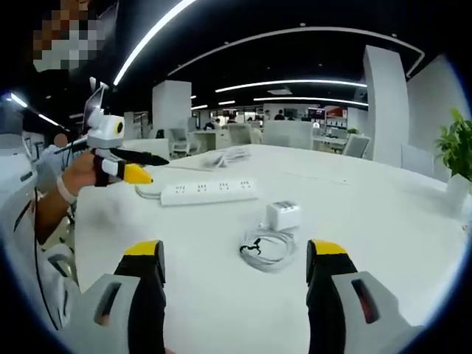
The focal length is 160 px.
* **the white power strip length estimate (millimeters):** 204
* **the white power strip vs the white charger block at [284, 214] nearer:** white charger block
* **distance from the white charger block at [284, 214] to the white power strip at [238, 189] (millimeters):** 132
